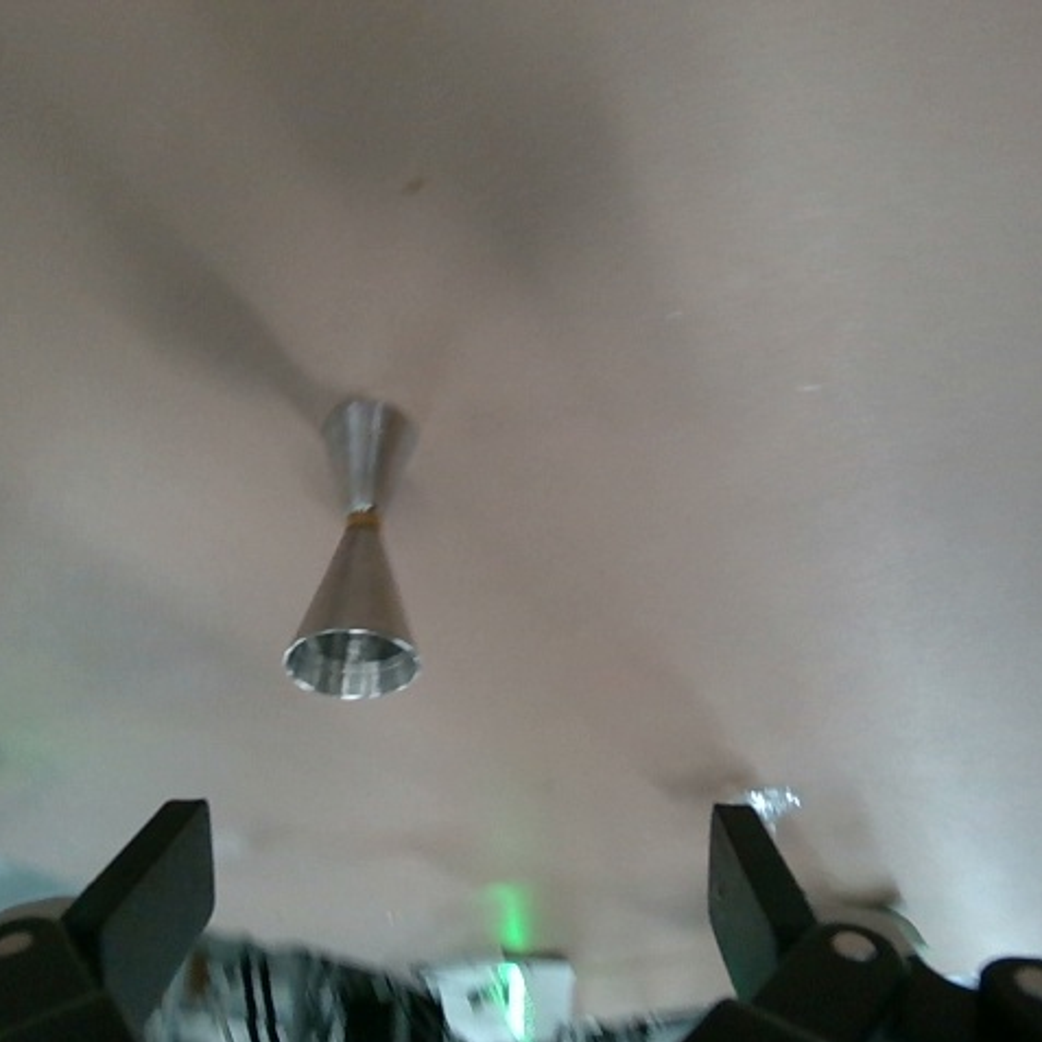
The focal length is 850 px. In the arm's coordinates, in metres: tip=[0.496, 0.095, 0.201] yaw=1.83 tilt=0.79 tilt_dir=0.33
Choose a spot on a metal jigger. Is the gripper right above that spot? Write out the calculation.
Metal jigger: at (354, 649)
Spot straight below the gripper: (439, 254)
Offset right in the image ≈ -0.040 m
Offset up in the image ≈ -0.099 m
Image right, in the arm's axes = (cos(yaw), sin(yaw)) = (cos(1.83), sin(1.83)) = (-0.256, 0.967)
Image up, in the arm's axes = (-sin(yaw), cos(yaw)) = (-0.967, -0.256)
Move = offset right · image right + offset up · image up = -0.040 · (-0.256, 0.967) + (-0.099) · (-0.967, -0.256) = (0.106, -0.013) m
New position = tip + move = (0.496, 0.095) + (0.106, -0.013) = (0.602, 0.082) m
Length of the move = √(0.106² + (-0.013)²) = 0.107 m
Lined up (within 0.02 m)? 0.107 ≥ 0.02, so no
